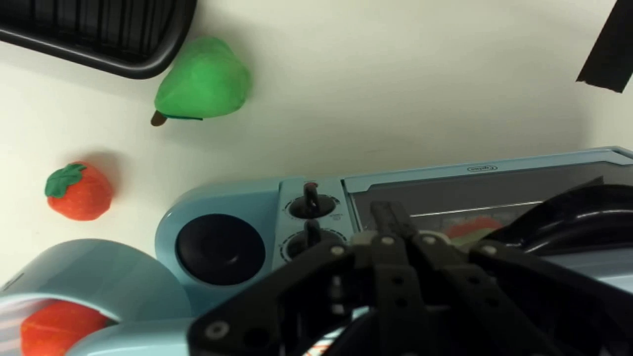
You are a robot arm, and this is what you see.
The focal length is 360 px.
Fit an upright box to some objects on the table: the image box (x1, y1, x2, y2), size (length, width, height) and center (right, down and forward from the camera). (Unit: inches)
- green toy pear: [152, 37, 252, 126]; [3.4, 2.3, 2.5]; [-3.9, -3.2, 11.9] in

